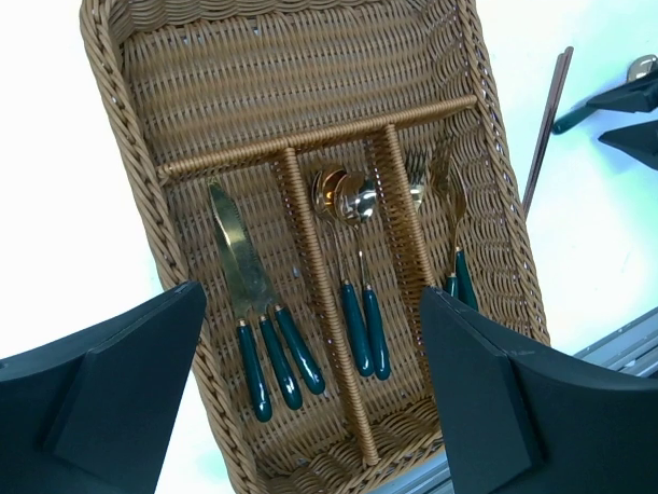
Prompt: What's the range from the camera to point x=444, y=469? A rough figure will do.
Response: 17 inches.

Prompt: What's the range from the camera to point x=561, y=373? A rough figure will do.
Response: 3 inches.

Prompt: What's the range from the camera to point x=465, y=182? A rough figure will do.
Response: 16 inches.

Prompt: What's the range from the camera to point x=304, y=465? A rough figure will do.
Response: 14 inches.

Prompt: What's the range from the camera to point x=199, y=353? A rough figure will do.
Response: 11 inches.

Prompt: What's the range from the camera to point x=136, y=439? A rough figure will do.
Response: 4 inches.

